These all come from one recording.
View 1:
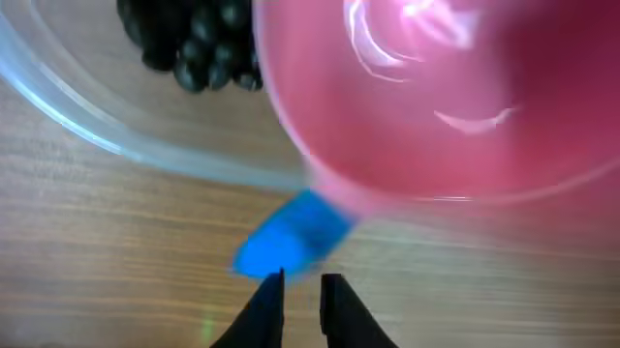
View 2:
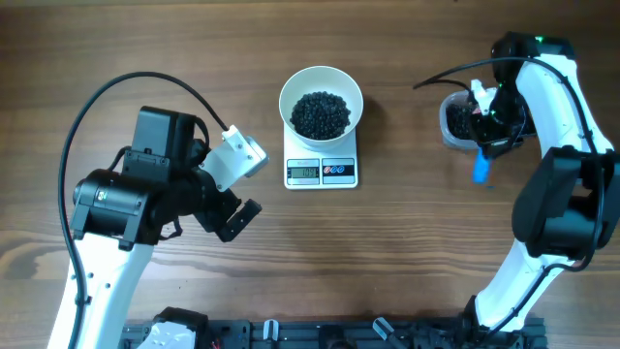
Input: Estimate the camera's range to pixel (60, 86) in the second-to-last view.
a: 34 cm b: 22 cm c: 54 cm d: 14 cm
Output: d: 14 cm
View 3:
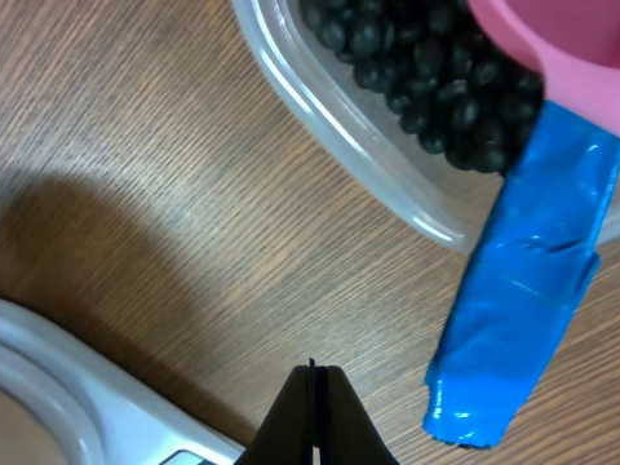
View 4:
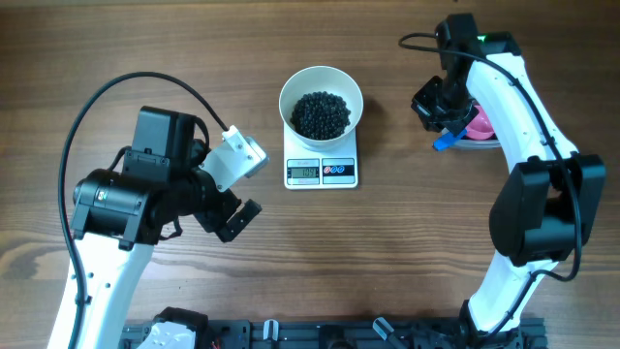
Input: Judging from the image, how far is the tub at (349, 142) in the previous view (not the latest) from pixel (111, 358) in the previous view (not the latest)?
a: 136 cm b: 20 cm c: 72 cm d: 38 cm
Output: b: 20 cm
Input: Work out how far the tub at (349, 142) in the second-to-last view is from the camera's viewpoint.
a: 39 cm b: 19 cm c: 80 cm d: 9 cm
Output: d: 9 cm
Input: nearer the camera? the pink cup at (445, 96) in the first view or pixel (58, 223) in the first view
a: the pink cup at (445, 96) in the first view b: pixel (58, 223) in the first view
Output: a: the pink cup at (445, 96) in the first view
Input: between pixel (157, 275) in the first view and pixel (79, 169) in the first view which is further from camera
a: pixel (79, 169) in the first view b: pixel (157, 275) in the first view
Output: b: pixel (157, 275) in the first view
